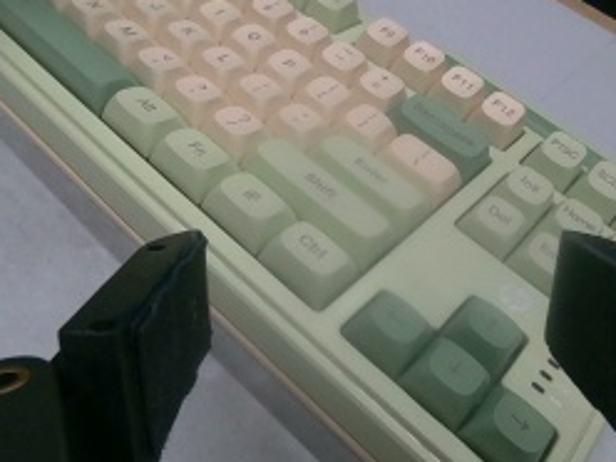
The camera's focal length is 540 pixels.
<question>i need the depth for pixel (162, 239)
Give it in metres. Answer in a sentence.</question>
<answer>From the viewpoint of this photo, pixel (162, 239) is 0.095 m away.</answer>
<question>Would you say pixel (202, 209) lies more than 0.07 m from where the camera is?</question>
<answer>yep</answer>
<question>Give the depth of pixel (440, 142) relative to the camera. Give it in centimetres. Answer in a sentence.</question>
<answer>The distance between the lens and pixel (440, 142) is 18.4 cm.</answer>
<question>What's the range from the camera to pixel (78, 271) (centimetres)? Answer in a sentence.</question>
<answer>Pixel (78, 271) lies at roughly 15.8 cm from the camera.</answer>
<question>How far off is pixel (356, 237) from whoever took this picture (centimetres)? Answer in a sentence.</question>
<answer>Pixel (356, 237) sits 15.1 cm from the camera.</answer>
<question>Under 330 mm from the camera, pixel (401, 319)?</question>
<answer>yep</answer>
